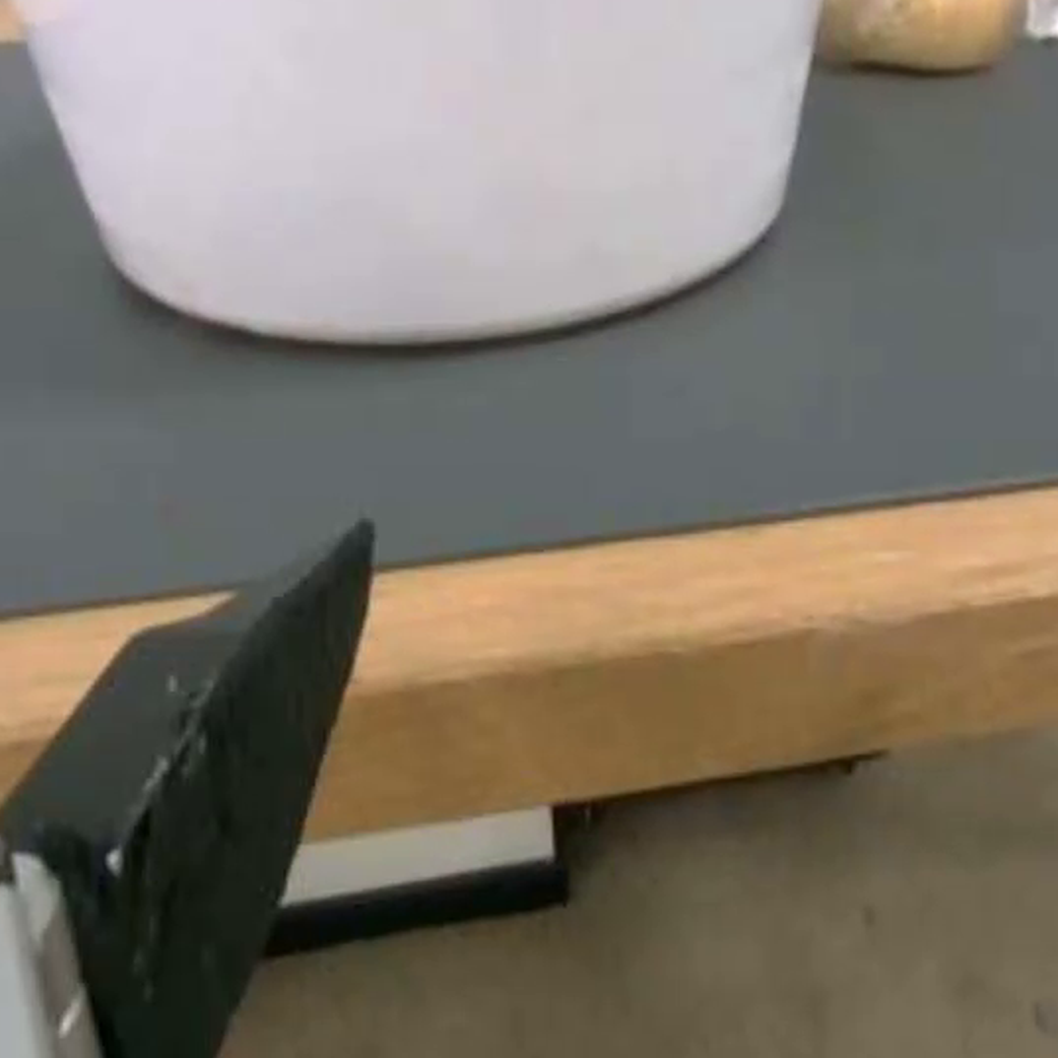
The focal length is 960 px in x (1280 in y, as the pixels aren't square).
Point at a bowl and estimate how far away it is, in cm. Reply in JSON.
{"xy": [428, 87], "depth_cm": 17.7}
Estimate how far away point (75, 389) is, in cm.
20.0
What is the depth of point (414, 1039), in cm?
99.1
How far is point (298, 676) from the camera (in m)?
0.107
